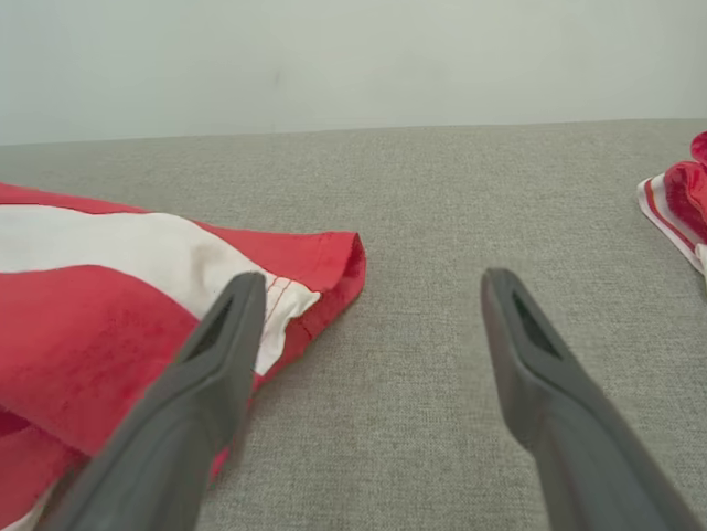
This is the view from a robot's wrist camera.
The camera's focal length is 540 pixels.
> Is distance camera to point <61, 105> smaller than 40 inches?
Yes.
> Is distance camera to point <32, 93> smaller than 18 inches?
No.
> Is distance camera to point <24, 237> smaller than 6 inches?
No.
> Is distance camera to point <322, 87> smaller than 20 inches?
No.
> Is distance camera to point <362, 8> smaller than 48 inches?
Yes.
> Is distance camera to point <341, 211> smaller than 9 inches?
No.
